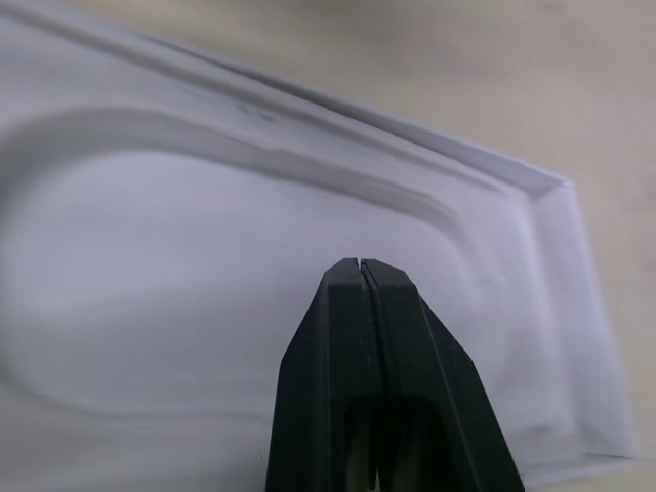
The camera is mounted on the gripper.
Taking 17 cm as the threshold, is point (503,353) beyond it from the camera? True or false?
False
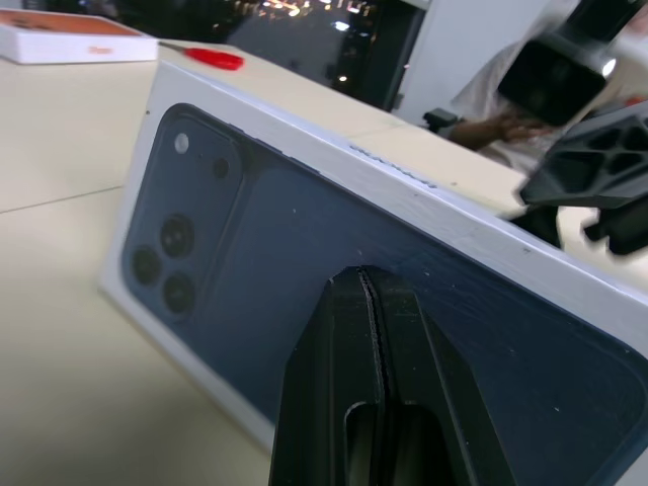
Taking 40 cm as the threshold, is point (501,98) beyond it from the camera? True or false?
False
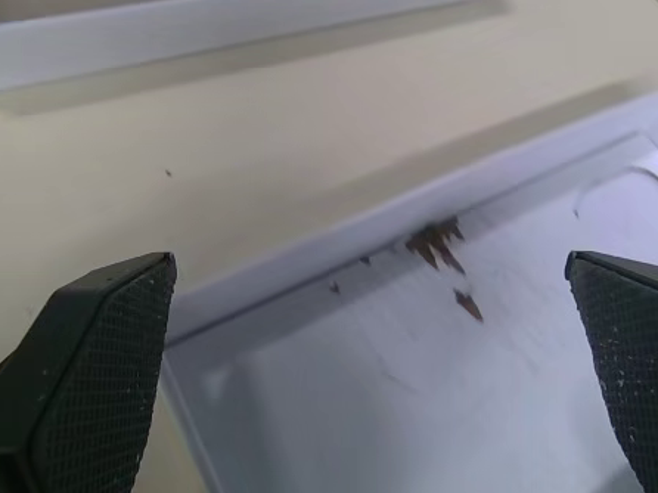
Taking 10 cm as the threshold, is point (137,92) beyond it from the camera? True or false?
True
